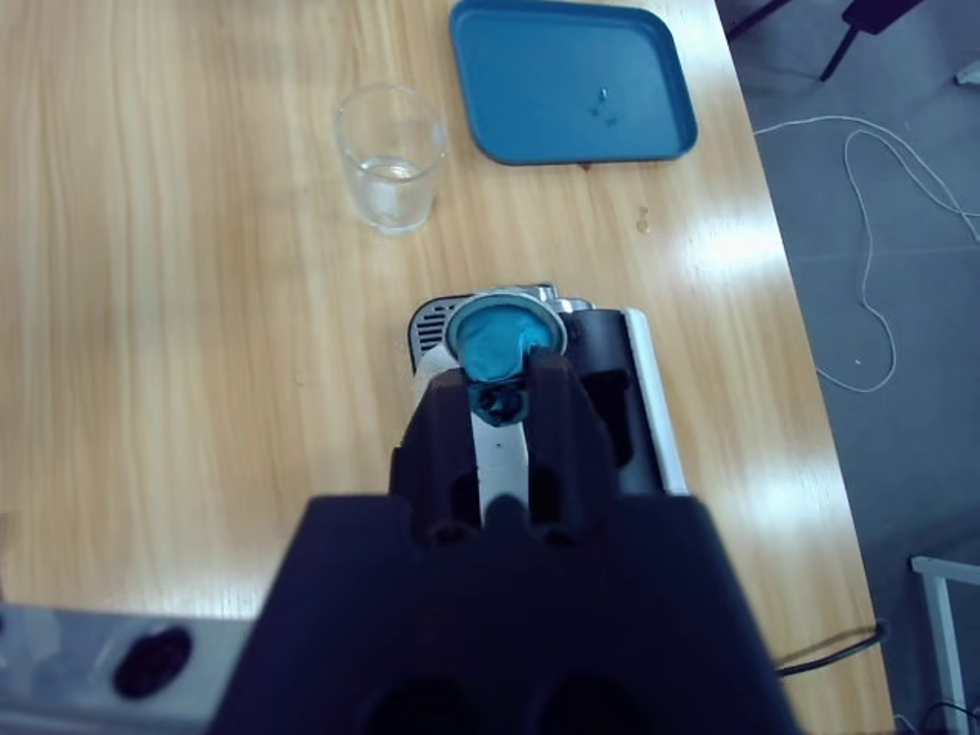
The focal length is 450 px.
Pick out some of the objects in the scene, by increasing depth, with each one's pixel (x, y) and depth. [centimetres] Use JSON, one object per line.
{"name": "clear glass cup", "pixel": [391, 141], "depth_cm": 38.4}
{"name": "blue tray", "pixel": [542, 81], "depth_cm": 43.5}
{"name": "black cable", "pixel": [881, 630], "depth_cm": 44.0}

